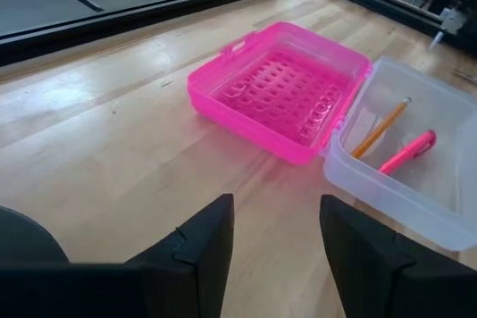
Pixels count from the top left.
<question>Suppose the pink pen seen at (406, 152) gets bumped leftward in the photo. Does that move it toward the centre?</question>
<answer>Yes.</answer>
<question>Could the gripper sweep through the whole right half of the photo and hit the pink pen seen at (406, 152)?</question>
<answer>Yes.</answer>
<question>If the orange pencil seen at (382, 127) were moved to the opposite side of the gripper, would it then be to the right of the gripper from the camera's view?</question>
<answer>No.</answer>
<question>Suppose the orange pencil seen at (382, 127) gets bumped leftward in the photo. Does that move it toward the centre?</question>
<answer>Yes.</answer>
